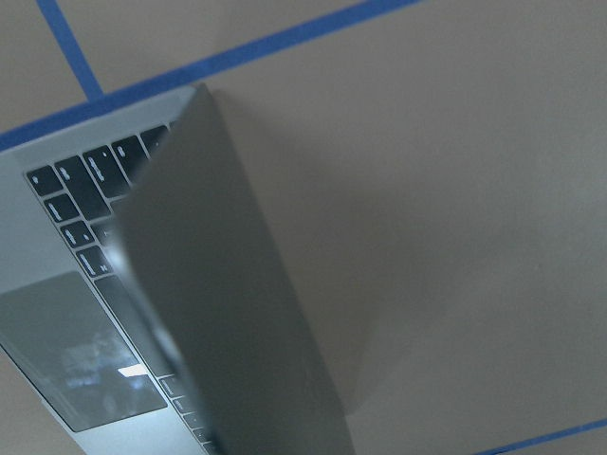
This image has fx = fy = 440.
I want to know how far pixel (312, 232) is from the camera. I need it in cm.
30.1 cm
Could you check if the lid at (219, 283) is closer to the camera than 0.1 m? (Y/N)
N
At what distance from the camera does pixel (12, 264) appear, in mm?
285 mm
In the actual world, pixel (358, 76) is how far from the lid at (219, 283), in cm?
14.9 cm
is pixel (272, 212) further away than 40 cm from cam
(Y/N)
N
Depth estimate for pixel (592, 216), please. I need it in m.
0.307 m
